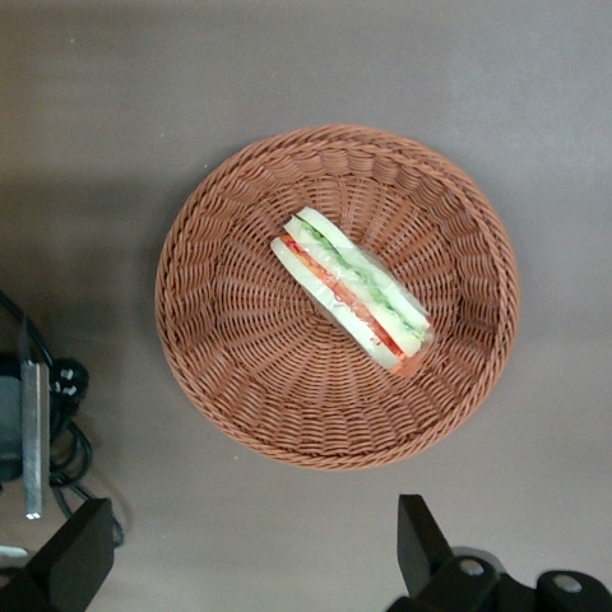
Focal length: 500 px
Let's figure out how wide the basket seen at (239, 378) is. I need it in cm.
28.9 centimetres
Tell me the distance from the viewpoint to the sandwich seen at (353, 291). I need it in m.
0.347 metres
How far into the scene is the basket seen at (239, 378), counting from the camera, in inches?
18.0 inches
